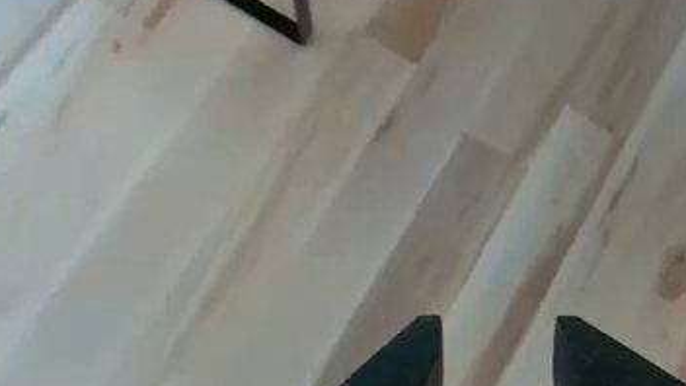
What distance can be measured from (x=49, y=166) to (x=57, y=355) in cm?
9.9

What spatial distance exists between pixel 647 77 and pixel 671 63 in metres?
0.021

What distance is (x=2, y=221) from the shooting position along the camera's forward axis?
35.4 cm

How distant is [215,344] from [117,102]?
0.143 m

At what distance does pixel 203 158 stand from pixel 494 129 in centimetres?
16.6

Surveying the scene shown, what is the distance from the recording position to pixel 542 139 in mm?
372

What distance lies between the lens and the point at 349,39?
0.385 m

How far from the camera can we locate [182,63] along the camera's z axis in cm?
37.8

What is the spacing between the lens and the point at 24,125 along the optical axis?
0.367 metres

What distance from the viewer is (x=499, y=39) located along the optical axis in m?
0.387

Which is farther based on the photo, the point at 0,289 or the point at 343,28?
the point at 343,28

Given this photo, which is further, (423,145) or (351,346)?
(423,145)

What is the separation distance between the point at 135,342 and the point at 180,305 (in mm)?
28

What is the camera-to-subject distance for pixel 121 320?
0.342 m

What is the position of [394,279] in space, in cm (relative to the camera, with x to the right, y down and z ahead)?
(2.9, 4.8, 34.9)

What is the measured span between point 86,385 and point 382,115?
0.210m

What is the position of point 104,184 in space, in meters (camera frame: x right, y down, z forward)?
(-0.124, -0.004, 0.360)

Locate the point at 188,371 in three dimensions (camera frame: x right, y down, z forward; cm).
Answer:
(-7.8, 9.2, 33.6)

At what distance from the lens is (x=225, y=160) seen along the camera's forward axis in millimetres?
364

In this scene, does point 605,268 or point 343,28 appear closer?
point 605,268

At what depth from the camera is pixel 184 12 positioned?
1.265ft
